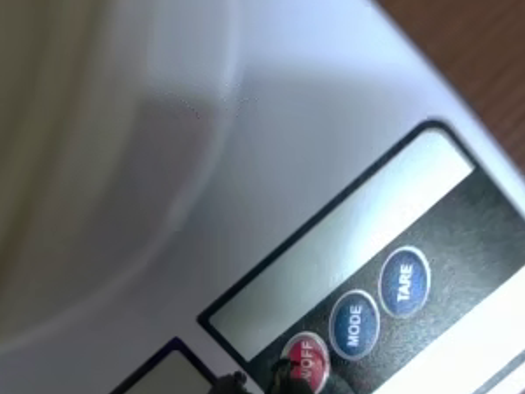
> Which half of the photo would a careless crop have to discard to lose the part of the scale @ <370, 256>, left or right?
Right
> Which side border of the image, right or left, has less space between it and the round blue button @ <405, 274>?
Right
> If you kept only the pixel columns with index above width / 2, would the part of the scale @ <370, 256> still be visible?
Yes
